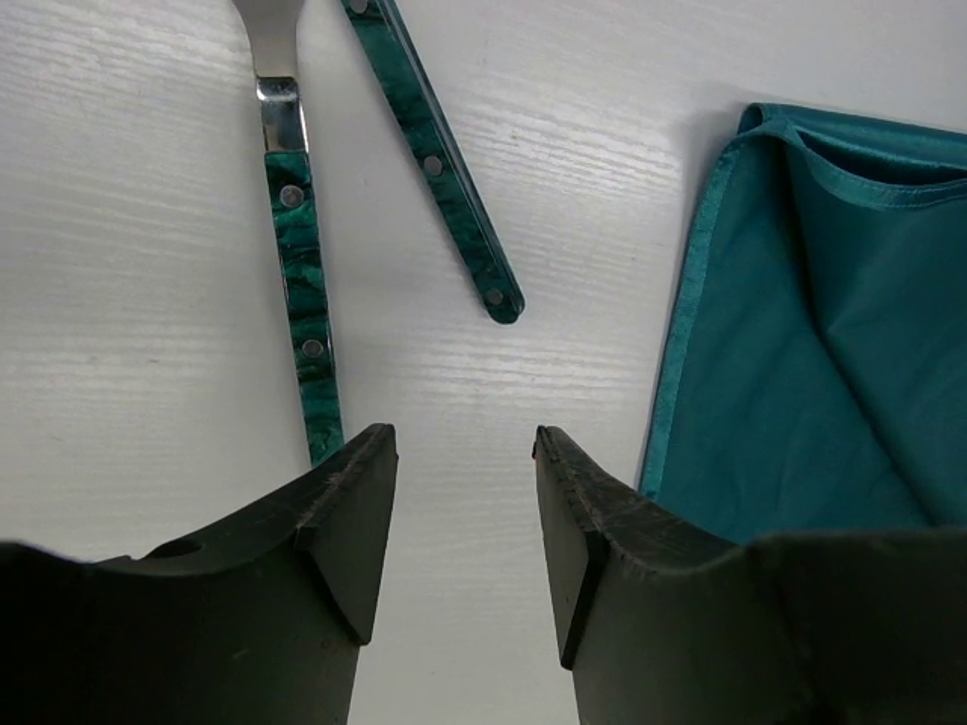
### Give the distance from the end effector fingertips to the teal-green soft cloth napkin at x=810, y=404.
approximately 197 mm

